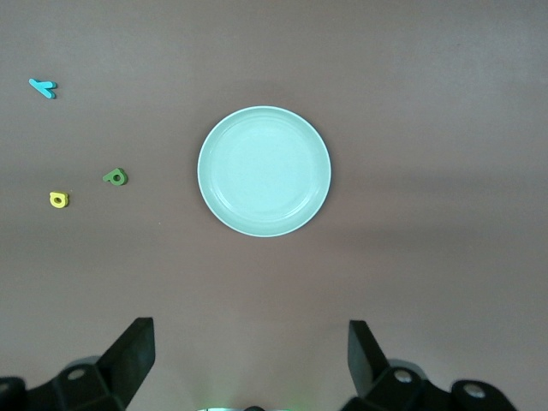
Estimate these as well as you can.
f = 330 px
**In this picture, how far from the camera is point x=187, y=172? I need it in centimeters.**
I'd say 51.8 cm.

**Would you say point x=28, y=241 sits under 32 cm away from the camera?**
no

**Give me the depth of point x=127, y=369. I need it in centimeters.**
Approximately 12.2 cm.

